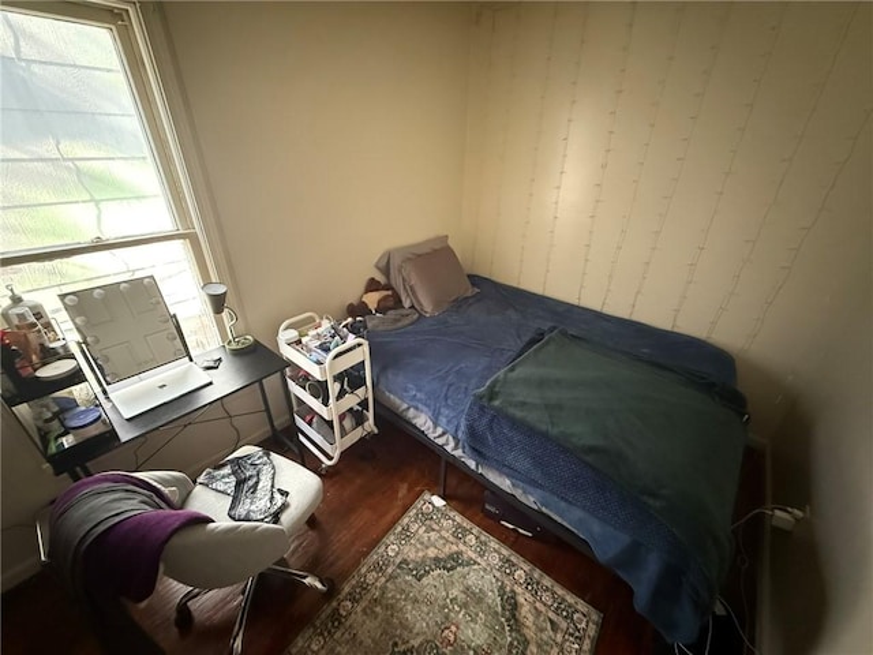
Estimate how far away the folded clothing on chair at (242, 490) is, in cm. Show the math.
Edge pixels: (196, 482), (275, 482)
True size ≈ 28.7 cm
Apparent size = 275 − 196 = 79 px
Focal length ≈ 350 px
Depth = focal length × true size ÷ apparent size = 350 × 28.7 ÷ 79 = 127.2 cm
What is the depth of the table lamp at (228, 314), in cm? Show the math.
Edge pixels: (214, 281), (243, 352)
True size ≈ 35.8 cm
Apparent size = √((243 − 214)² + (352 − 281)²) = 77 px
Depth = focal length × true size ÷ apparent size = 350 × 35.8 ÷ 77 = 162.7 cm
